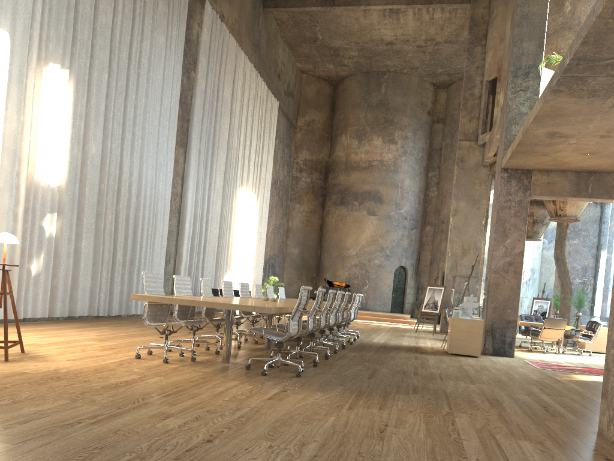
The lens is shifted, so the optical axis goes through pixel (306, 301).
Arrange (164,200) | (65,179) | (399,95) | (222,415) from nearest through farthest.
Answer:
(222,415)
(65,179)
(164,200)
(399,95)

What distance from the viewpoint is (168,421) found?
3551 mm

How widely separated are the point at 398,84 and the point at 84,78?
59.5 ft

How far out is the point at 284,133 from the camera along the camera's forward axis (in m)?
23.7

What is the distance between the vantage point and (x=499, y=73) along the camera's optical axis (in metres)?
16.8

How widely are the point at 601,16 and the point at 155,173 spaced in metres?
9.91

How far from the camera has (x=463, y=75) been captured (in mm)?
24312

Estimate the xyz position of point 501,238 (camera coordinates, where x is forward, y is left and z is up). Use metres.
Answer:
(10.84, -4.00, 1.31)

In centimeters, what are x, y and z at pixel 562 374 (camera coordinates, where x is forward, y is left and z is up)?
(859, -417, -118)

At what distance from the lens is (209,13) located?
14643 millimetres

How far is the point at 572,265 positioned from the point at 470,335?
333 inches

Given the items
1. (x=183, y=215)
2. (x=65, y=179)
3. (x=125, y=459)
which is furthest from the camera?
(x=183, y=215)

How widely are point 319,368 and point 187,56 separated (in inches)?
428

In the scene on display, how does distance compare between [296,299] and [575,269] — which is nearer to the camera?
[296,299]

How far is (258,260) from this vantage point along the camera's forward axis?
21096 millimetres

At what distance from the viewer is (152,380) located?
4.94 meters

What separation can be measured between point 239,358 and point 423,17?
17820 millimetres

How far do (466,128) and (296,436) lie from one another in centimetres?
1670

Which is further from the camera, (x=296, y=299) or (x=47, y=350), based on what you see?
(x=296, y=299)

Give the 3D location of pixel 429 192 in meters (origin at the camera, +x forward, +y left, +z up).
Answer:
(26.14, -6.05, 5.42)

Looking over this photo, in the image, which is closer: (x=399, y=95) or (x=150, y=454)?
(x=150, y=454)

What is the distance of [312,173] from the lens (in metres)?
26.2

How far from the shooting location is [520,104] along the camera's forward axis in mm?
10772
